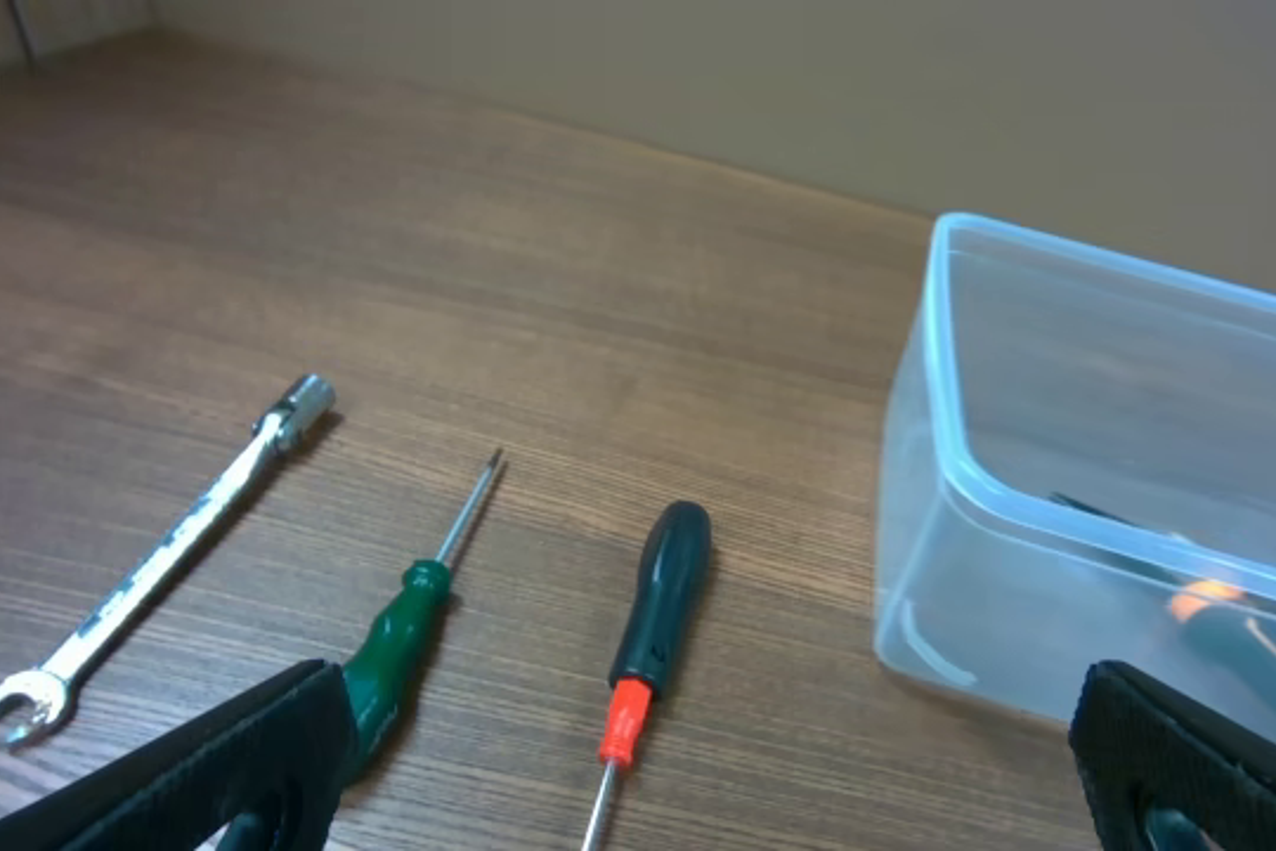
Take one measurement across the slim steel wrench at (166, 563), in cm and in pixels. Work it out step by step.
Actual span ~ 13.6 cm
Opposite edges: (29, 704), (334, 393)
Apparent span = sqrt((334 - 29)**2 + (704 - 393)**2) = 436 px
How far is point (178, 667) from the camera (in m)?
0.219
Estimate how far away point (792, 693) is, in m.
0.250
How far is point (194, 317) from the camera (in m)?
0.337
